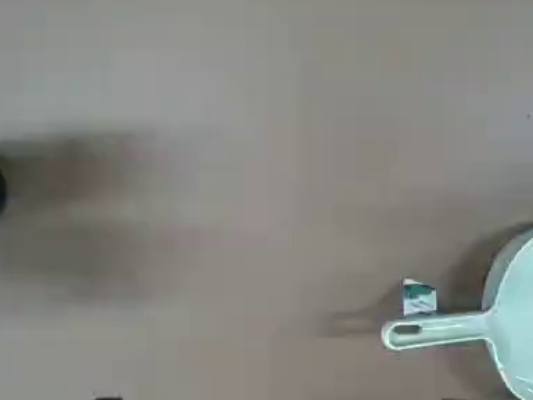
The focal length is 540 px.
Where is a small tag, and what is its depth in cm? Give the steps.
Pixel: (418, 299)
Edge pixels: (402, 297), (436, 297)
Size in pixels = 436 − 402 = 34 px
Real size ≈ 4.1 cm
Depth = focal length × real size ÷ size in pixels = 540 × 4.1 ÷ 34 = 65.1 cm
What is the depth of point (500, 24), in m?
0.603
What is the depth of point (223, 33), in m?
0.595
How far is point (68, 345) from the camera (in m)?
0.635
